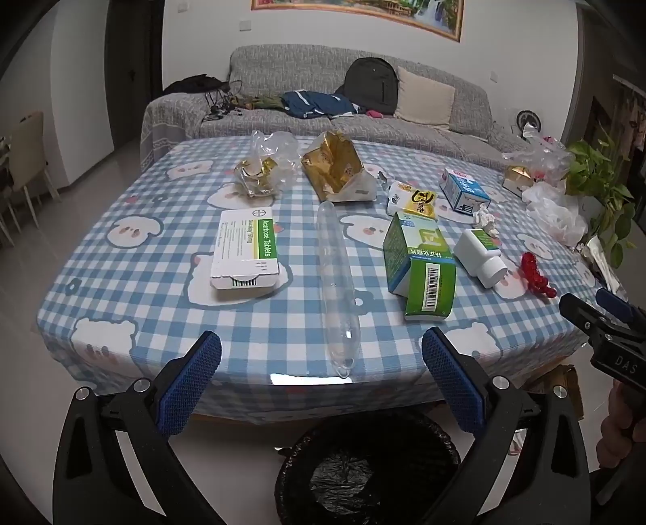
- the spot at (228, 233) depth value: 0.24 m
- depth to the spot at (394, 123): 1.13 m
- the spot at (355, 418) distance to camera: 0.32 m
